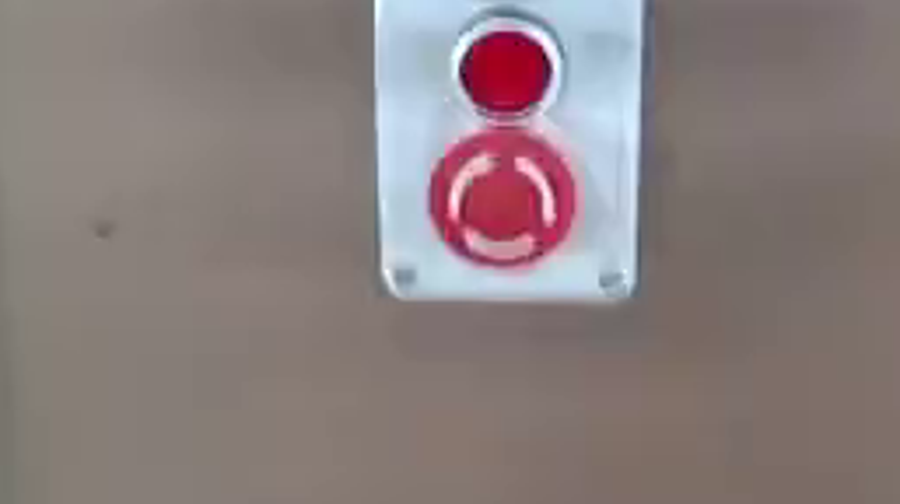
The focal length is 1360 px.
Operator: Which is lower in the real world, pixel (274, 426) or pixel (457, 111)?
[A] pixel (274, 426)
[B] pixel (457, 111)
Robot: A
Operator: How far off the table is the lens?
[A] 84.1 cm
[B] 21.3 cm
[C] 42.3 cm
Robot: C
